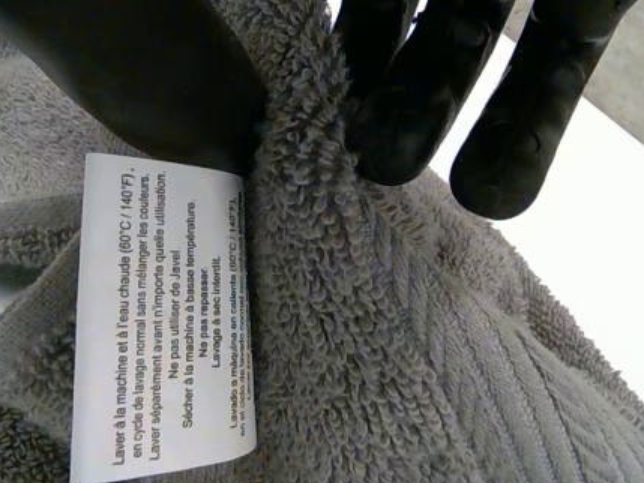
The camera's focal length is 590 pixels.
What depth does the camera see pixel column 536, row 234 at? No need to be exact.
0.42 m
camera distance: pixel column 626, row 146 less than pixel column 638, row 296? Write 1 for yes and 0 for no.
0
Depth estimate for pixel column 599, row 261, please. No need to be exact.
0.43 m
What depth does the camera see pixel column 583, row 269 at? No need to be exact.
0.42 m
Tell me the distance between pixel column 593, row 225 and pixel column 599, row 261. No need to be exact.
0.04 m
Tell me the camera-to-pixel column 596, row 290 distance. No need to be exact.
0.41 m
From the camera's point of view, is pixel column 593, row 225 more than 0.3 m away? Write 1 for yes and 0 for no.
1
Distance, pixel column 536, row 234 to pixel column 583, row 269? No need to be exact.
0.04 m
